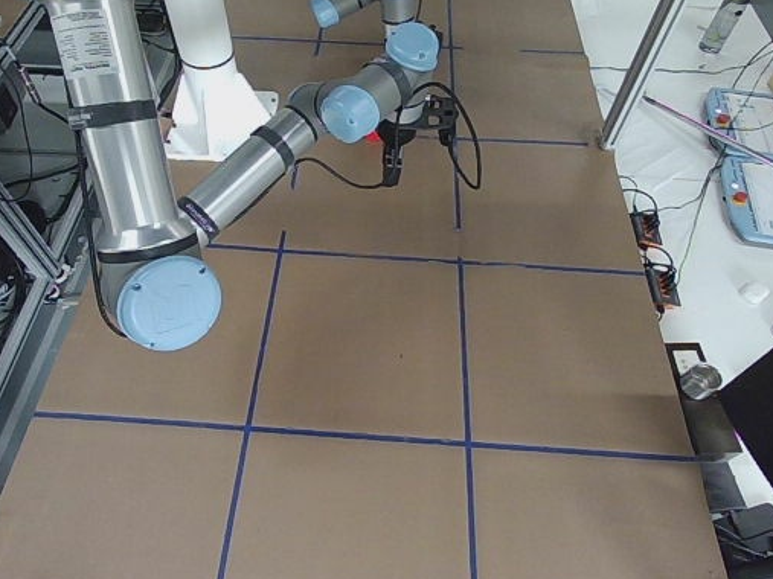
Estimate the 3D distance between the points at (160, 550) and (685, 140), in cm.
168.2
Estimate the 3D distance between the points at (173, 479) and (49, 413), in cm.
27.6
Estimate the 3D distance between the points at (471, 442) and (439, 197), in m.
0.595
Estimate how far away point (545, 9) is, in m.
1.825
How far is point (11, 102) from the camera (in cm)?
248.2
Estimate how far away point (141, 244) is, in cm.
62.2
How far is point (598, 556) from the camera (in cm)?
90.6
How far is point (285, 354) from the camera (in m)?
1.113
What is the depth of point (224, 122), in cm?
137.0
